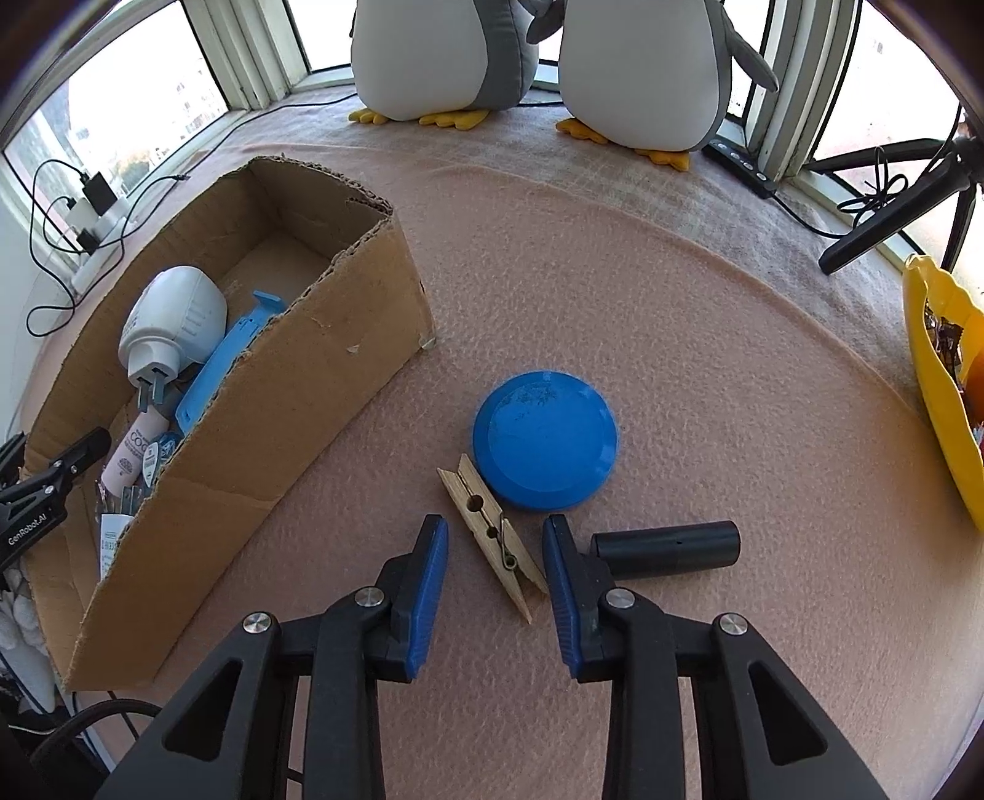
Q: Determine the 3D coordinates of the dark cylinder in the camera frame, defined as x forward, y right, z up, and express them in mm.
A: [106, 61, -39]
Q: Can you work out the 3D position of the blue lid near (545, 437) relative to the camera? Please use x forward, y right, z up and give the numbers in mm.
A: [125, 17, -3]
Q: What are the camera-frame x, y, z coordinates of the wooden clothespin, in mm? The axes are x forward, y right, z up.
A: [119, 0, -33]
